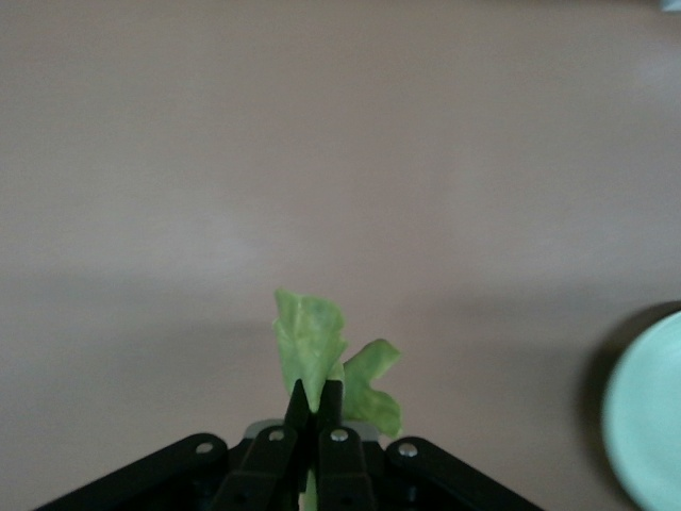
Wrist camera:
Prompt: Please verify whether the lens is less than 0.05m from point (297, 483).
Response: Nope.

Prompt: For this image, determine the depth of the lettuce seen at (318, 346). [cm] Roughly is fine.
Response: Roughly 16cm.

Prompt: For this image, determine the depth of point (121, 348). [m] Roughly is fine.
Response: It's roughly 0.40m from the lens.

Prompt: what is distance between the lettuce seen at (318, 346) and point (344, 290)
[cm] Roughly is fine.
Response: About 23cm, straight-line.

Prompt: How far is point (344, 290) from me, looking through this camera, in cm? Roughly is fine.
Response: Somewhere near 39cm.

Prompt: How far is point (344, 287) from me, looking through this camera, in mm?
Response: Close to 388mm.

